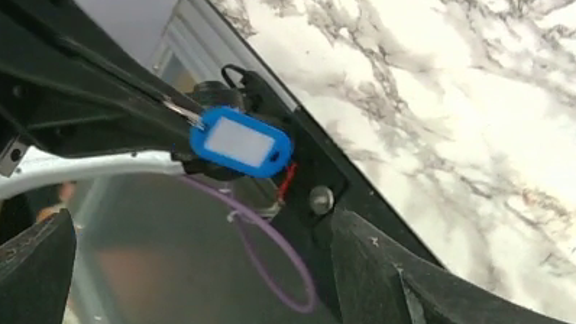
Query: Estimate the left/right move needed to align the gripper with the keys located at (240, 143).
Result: Right: 1.3 centimetres.
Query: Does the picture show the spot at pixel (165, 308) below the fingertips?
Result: Yes.
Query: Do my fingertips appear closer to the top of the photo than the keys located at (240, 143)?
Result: No.
